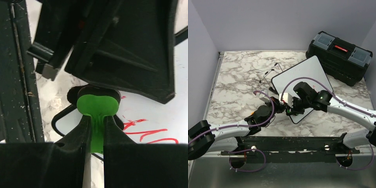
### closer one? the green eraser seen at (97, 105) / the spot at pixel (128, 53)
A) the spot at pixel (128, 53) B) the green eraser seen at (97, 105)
A

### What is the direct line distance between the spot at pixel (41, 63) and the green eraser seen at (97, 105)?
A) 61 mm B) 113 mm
A

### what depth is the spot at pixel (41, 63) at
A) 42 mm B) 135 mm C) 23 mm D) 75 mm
D

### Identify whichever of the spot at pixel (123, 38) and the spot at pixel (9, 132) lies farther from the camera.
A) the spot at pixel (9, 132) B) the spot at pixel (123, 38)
A

